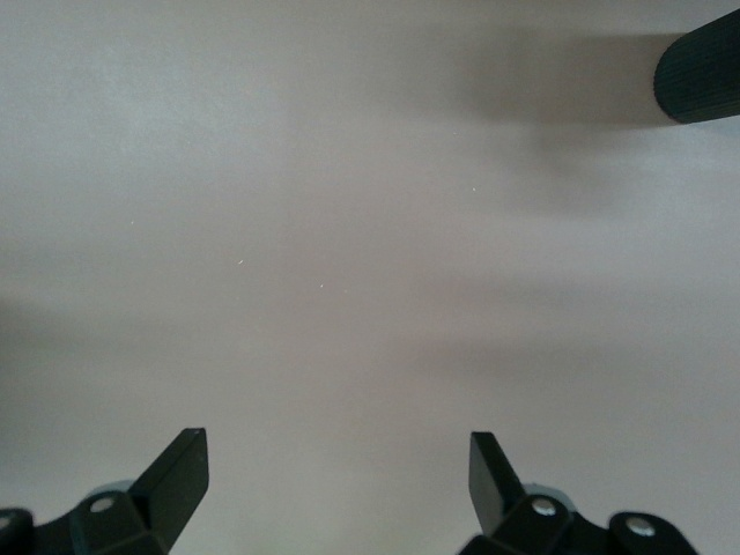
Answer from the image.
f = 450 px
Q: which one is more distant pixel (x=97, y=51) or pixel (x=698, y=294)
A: pixel (x=698, y=294)
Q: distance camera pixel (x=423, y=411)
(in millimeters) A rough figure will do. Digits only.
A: 574
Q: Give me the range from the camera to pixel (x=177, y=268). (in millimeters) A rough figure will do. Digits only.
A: 528
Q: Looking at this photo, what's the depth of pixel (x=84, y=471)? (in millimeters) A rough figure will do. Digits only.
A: 583
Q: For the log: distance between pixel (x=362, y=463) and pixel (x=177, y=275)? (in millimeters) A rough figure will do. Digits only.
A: 335
